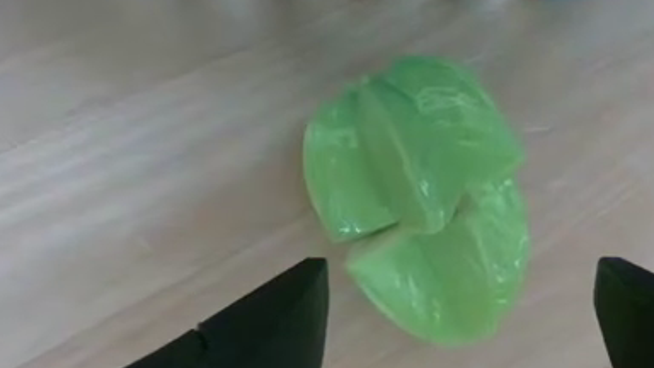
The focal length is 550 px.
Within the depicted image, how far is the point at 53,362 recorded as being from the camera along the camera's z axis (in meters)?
0.14

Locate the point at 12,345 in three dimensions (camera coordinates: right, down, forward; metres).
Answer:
(-0.073, 0.038, 0.142)

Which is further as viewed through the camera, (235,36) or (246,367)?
(235,36)

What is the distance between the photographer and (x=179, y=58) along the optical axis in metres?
0.15

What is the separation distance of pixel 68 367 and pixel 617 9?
0.19 meters

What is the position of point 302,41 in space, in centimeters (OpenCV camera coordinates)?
(-0.6, -3.9, 15.4)

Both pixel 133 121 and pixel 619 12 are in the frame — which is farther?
pixel 619 12

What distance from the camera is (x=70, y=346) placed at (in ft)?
0.47

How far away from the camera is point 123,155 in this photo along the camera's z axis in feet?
0.48

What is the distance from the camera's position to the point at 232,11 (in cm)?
15.1

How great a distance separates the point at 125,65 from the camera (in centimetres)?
14.6

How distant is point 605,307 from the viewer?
0.10 meters

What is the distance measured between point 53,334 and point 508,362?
0.12 meters

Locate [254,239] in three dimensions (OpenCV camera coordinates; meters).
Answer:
(-0.018, 0.015, 0.152)

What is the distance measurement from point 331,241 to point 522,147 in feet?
0.22

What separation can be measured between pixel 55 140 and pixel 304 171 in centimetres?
6.0

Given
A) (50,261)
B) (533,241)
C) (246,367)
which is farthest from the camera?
(533,241)

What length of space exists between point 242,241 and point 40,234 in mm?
47

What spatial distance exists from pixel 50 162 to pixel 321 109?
67mm

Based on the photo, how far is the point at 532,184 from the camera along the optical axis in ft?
0.55

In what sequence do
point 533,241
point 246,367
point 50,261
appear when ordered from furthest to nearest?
point 533,241 → point 50,261 → point 246,367

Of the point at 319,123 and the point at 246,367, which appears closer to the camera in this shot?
the point at 246,367

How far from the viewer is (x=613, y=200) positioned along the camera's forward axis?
0.563ft
